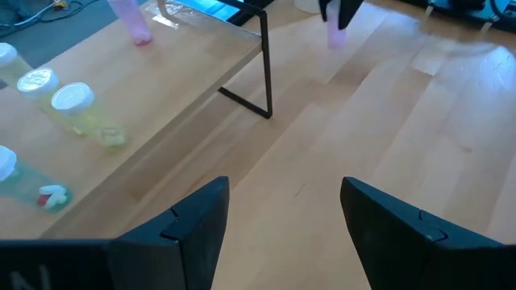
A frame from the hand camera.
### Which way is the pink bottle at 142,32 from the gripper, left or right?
Left

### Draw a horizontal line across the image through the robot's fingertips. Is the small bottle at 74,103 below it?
No

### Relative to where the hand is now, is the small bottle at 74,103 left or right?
Left

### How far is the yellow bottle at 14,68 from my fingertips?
27.7 centimeters

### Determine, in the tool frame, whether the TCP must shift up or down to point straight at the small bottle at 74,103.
Up

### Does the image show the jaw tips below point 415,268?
No

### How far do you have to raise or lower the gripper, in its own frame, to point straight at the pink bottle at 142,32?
Up by 7.9 centimeters

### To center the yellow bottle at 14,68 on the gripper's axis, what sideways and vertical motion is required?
Left by 23.1 centimeters, then up by 4.3 centimeters

